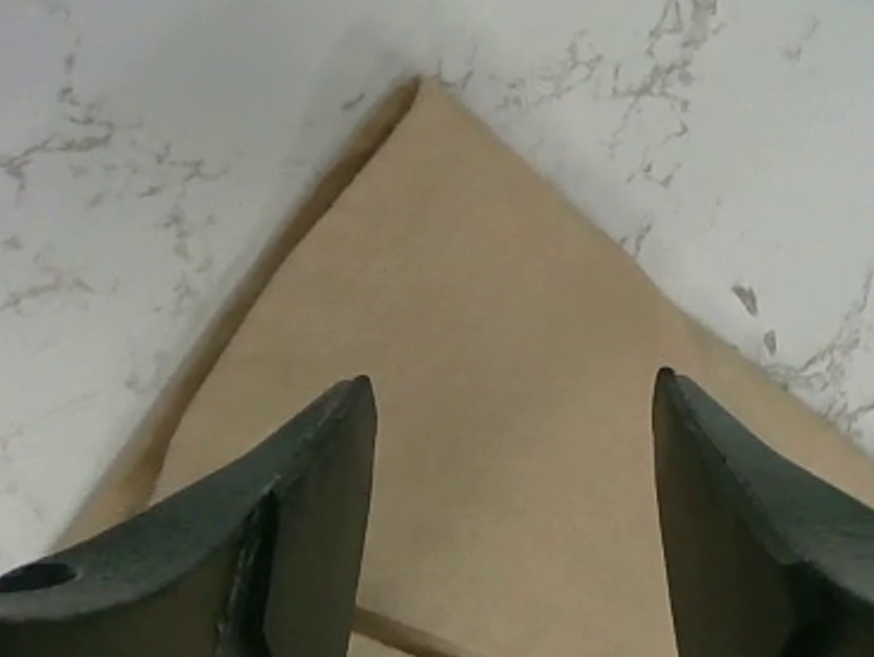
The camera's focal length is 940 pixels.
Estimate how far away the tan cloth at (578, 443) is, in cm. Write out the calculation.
True span ≈ 12.7 cm
Opposite edges: (412, 639), (686, 317)
Apparent span = √((686 - 412)² + (639 - 317)²) = 423 px
Depth = focal length · true span / apparent span = 940 · 12.7 / 423 = 28.2 cm
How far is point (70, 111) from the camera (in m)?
0.20
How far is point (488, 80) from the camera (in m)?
0.25
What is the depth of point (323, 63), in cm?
22.8
